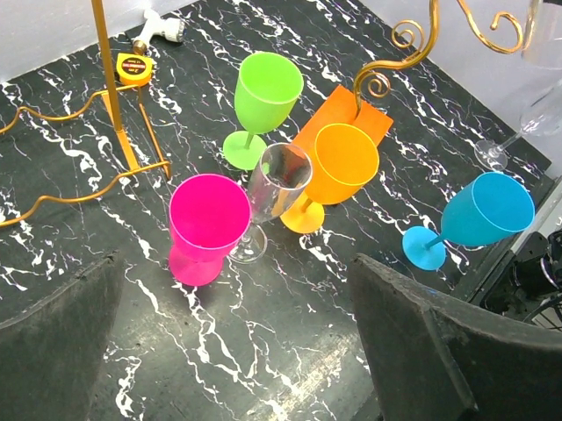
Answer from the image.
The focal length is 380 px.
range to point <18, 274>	44 cm
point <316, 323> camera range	53 cm
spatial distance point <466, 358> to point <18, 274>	52 cm
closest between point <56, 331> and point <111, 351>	Point <56, 331>
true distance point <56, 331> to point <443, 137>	78 cm
